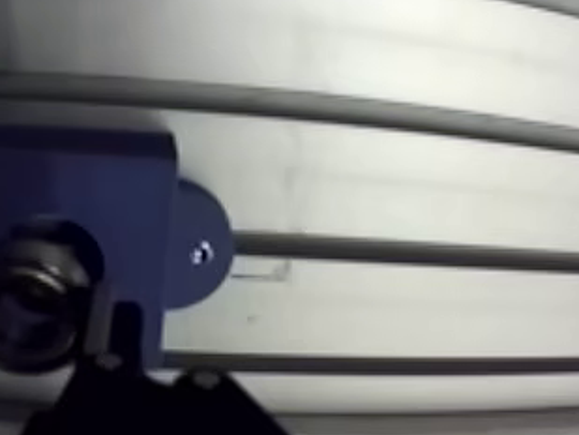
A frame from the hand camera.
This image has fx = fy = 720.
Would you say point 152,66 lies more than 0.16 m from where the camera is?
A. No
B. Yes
B
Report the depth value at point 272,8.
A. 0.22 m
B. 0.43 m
A
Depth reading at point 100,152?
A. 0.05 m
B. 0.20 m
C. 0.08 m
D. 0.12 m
B
